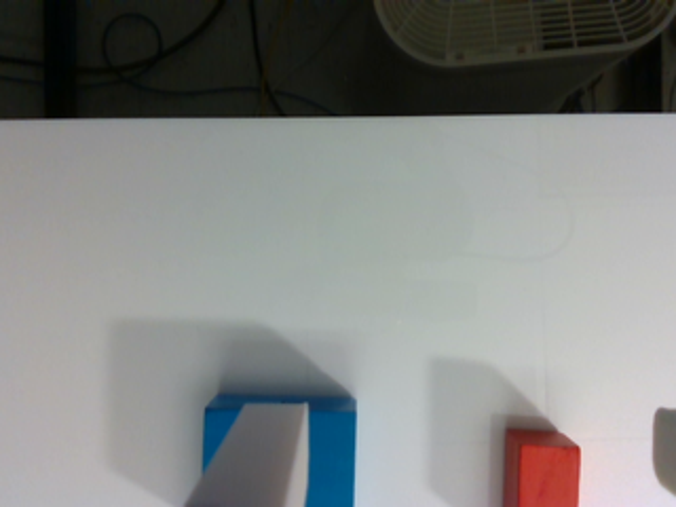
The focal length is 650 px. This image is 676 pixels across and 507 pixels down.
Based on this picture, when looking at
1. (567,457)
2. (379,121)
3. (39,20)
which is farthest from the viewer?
(39,20)

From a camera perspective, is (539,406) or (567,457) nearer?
(567,457)

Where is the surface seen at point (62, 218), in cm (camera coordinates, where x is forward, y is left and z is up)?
(32.5, 13.8, 1.7)

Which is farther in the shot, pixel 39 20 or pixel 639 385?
pixel 39 20

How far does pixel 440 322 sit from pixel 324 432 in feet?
0.262

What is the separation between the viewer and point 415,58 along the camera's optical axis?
2.641 feet

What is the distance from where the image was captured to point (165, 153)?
32.4cm

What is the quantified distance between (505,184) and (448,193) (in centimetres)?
2.9

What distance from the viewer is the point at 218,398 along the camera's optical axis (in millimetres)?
316

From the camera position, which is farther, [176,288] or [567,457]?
[176,288]

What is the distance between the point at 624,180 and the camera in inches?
12.75

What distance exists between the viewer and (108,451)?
0.327 meters

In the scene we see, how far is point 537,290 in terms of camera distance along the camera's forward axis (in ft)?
1.066

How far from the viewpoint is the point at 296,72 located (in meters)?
1.244

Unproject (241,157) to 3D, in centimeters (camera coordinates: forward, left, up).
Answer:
(32.4, 4.9, 4.8)

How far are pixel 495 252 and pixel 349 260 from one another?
73 millimetres

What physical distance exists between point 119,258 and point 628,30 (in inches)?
29.11

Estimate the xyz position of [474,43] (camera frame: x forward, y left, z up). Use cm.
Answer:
(82.4, -17.0, 26.4)

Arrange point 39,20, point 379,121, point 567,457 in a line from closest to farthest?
point 567,457
point 379,121
point 39,20

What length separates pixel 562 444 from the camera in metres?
0.301

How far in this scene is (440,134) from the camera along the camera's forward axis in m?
0.324

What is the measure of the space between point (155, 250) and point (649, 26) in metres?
0.728

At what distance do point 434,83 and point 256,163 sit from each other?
59.9cm
